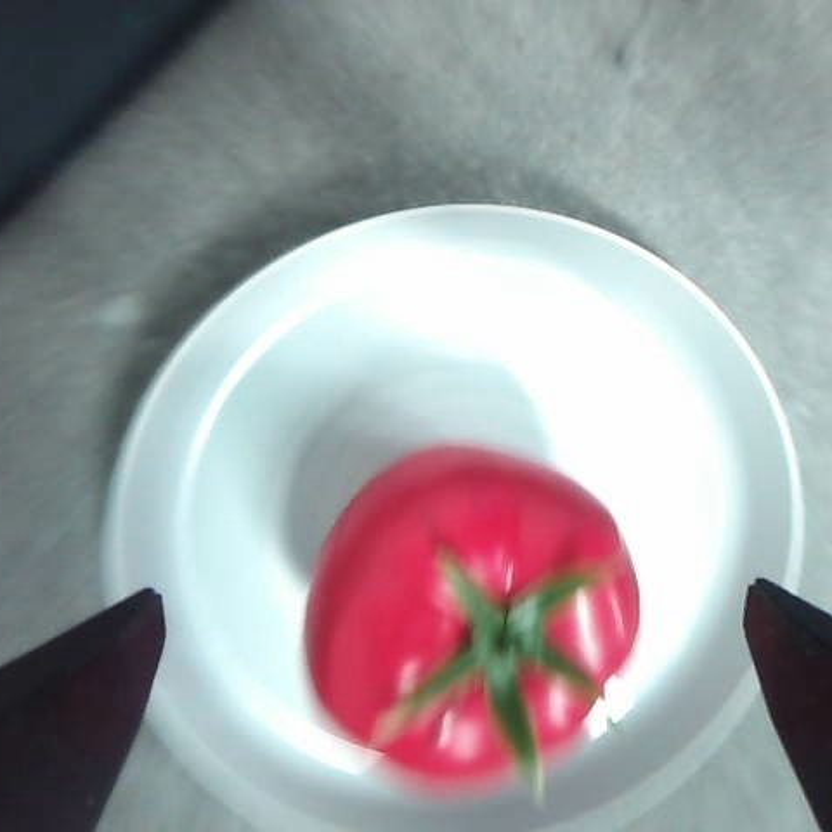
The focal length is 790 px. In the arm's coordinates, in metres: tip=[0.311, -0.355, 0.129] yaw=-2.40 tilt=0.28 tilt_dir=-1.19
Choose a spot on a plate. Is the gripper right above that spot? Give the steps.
Plate: pixel (671, 373)
Going straight down, the gripper lands at: (444, 545)
Error right in the picture ≈ 0.066 m
Error up in the picture ≈ 0.033 m
Picture right, in the arm's axes = (cos(yaw), sin(yaw)) = (cos(-2.40), sin(-2.40)) = (-0.737, -0.675)
Picture up, in the arm's axes = (-sin(yaw), cos(yaw)) = (0.675, -0.737)
Move = error right × picture right + error up × picture up = 0.066 × (-0.737, -0.675) + 0.033 × (0.675, -0.737) = (-0.026, -0.069) m
Goal = tip + move = (0.311, -0.355) + (-0.026, -0.069) = (0.285, -0.424) m
Distance to move = √((-0.026)² + (-0.069)²) = 0.074 m
Lined up (within 0.02 m)? 0.074 ≥ 0.02, so no
